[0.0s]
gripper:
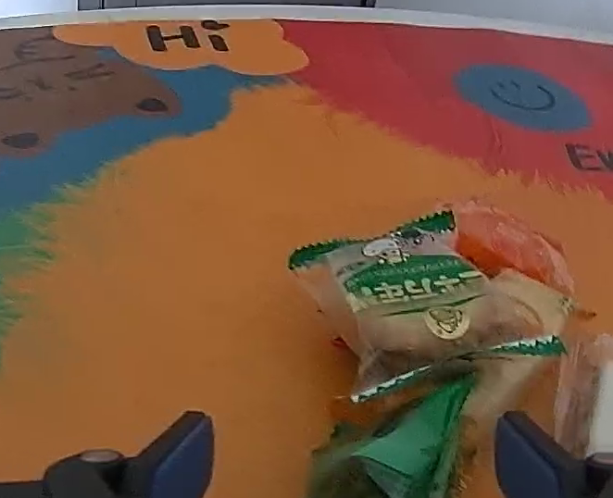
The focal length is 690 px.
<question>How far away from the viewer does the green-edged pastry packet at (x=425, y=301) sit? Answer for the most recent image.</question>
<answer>7.9 inches.</answer>
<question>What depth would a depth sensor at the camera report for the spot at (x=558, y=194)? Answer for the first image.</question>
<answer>13.4 inches.</answer>
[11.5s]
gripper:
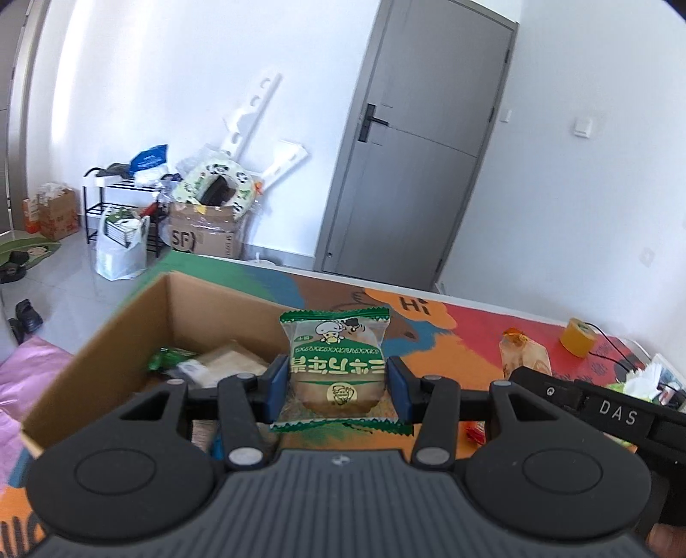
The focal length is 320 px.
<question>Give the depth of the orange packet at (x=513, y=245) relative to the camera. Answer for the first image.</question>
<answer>10.2 inches.</answer>
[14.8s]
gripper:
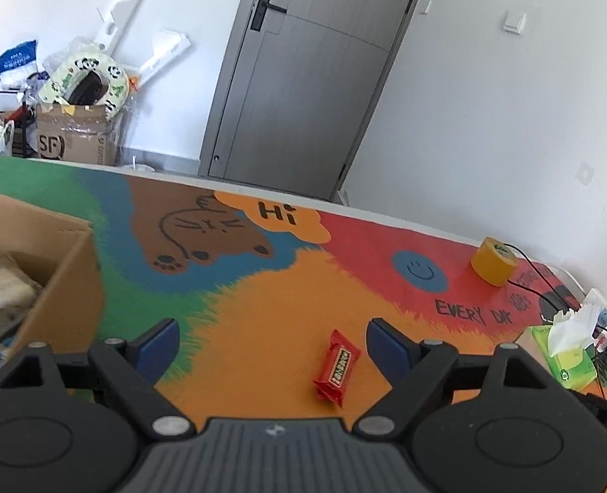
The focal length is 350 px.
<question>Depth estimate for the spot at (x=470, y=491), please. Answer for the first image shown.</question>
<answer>7.9 inches.</answer>
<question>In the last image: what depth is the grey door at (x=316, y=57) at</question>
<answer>63.8 inches.</answer>
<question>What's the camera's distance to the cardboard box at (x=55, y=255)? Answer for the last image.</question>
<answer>7.6 inches.</answer>
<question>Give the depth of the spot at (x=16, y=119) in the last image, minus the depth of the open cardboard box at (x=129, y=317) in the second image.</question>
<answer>39.6 inches.</answer>
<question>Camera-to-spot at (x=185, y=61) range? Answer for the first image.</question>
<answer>15.5 inches.</answer>
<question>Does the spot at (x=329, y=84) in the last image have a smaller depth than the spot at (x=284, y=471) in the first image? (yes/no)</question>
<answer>No.</answer>
